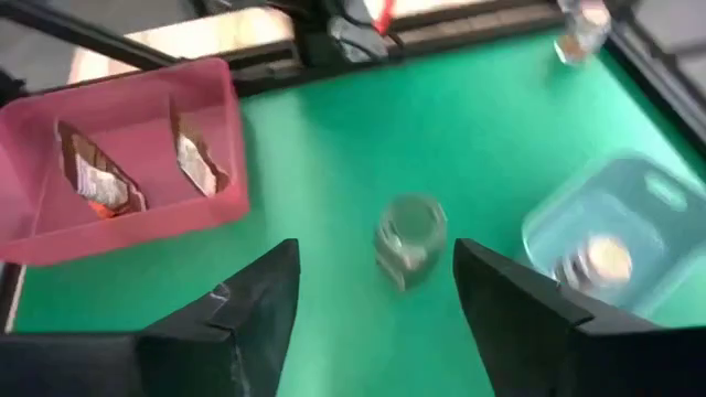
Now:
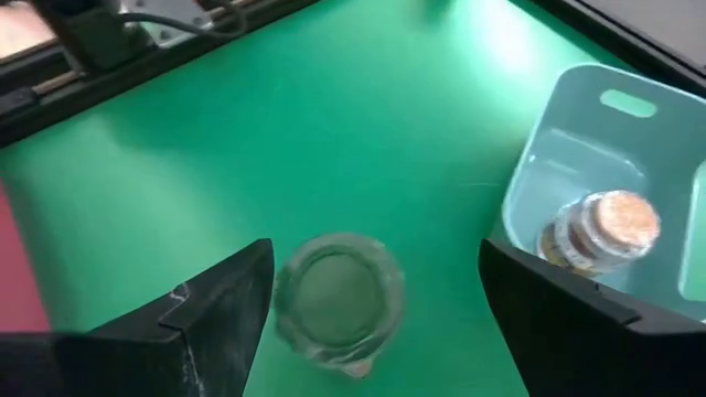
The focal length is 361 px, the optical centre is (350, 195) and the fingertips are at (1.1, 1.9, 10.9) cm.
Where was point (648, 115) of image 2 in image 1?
[680, 210]
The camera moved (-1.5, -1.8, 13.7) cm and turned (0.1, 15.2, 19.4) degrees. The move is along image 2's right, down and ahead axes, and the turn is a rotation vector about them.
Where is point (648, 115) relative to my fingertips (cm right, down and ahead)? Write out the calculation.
In image 1: (680, 210)
Lens distortion: small
Without the rotation = (680, 210) rotated by (-0.1, -15.2, -19.4) degrees = (526, 131)
Parallax in x = 526 − 648 = -122 px
Pixels from centre = 526 − 350 = 176 px
Depth = (focal length × move right − pixels from centre × move ahead) / parallax = (361 × (-1.5) − 176 × 13.7) / (-122) = (-541.5 − 2411.2) / (-122) = -2952.7 / (-122) = 24.2 cm
Right of the camera ≈ 20.3 cm
Down from the camera ≈ -5.5 cm
From the fingertips = (right, down, depth) − fingertips = (20.3, -5.5, 24.2) − (1.1, 1.9, 10.9) = (19.2, -7.4, 13.3) cm
Between the fingers? no
